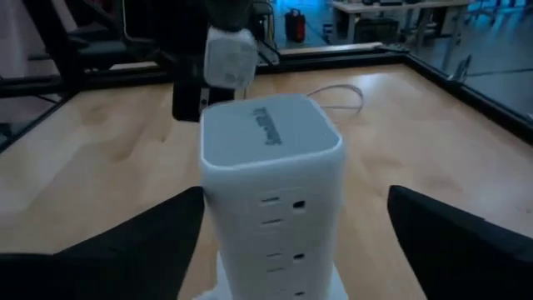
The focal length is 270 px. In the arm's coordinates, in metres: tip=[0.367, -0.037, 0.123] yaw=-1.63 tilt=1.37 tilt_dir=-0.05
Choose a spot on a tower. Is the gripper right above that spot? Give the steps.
Tower: at (271, 167)
Going straight down, the gripper lands at: (295, 196)
Offset right in the picture ≈ -0.009 m
Offset up in the picture ≈ -0.008 m (measured parallel to the ground, though from here the point appears above the landing spot)
Picture right, in the arm's axes = (cos(yaw), sin(yaw)) = (cos(-1.63), sin(-1.63)) = (-0.059, -0.998)
Picture up, in the arm's axes = (-sin(yaw), cos(yaw)) = (0.998, -0.059)
Move = offset right * picture right + offset up * picture up = -0.009 * (-0.059, -0.998) + (-0.008) * (0.998, -0.059) = (-0.007, 0.009) m
Goal = tip + move = (0.367, -0.037) + (-0.007, 0.009) = (0.360, -0.028) m
Distance to move = sqrt((-0.007)^2 + 0.009^2) = 0.011 m
Lined up (within 0.02 m)? 0.011 < 0.02, so yes
